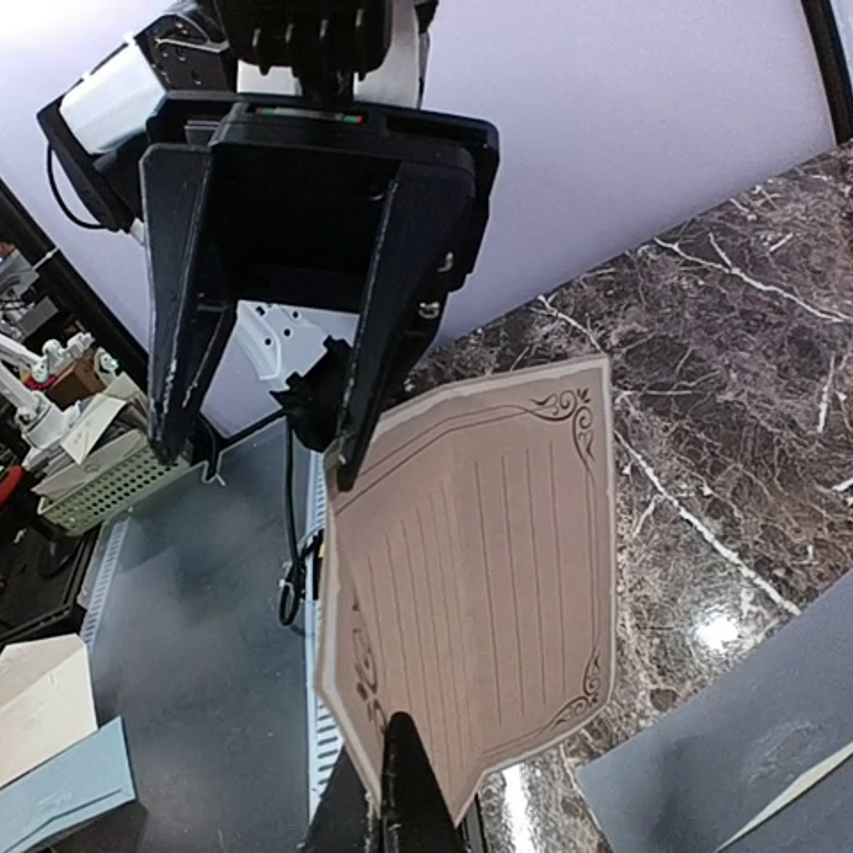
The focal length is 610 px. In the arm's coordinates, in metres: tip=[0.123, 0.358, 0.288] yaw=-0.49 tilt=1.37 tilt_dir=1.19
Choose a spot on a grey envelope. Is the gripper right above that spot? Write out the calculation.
Grey envelope: at (683, 786)
Where the gripper would land: below the picture
Gap right in the picture ~ 0.040 m
Gap up in the picture ~ 0.046 m
Picture right, in the arm's axes = (cos(yaw), sin(yaw)) = (cos(-0.49), sin(-0.49)) = (0.882, -0.471)
Picture up, in the arm's axes = (-sin(yaw), cos(yaw)) = (0.471, 0.882)
Move = gap right * picture right + gap up * picture up = 0.040 * (0.882, -0.471) + 0.046 * (0.471, 0.882) = (0.057, 0.022) m
Target = tip + move = (0.123, 0.358) + (0.057, 0.022) = (0.180, 0.380) m
Distance to move = sqrt(0.057**2 + 0.022**2) = 0.061 m
Lined up (within 0.02 m)? 0.061 >= 0.02, so no
